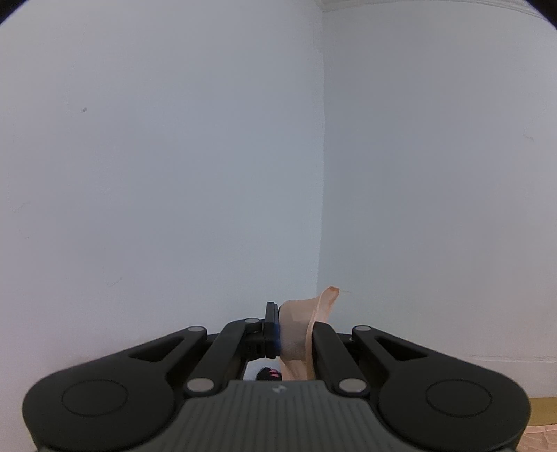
Using depth, how far is the spot at (459,166) from the spot at (328,30)?
Answer: About 0.728m.
I'd like to know which is nearer the camera: the spot at (328,30) or the spot at (459,166).
Answer: The spot at (459,166).
Is it the spot at (354,91) or the spot at (446,112) that's farther from the camera?
Answer: The spot at (354,91).
Tell me the distance between the spot at (384,273) and the spot at (322,277).
Answer: About 0.213m.
Could you estimate how far the spot at (475,110) is from the camera?
Answer: About 0.572m.
